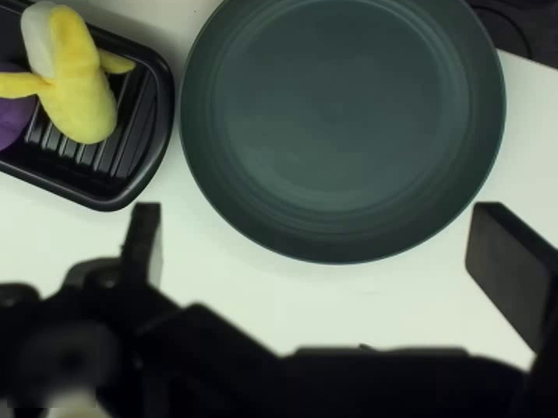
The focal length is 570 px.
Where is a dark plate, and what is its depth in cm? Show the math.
Position in the image: (343, 86)
Edge pixels: (181, 107), (504, 107)
Span in pixels = 504 − 181 = 323 px
Physical span ≈ 25.0 cm
Depth = focal length × physical span ÷ span in pixels = 570 × 25.0 ÷ 323 = 44.1 cm
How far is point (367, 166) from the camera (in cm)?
48.3
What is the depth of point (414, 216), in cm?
47.6
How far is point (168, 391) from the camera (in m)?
0.10
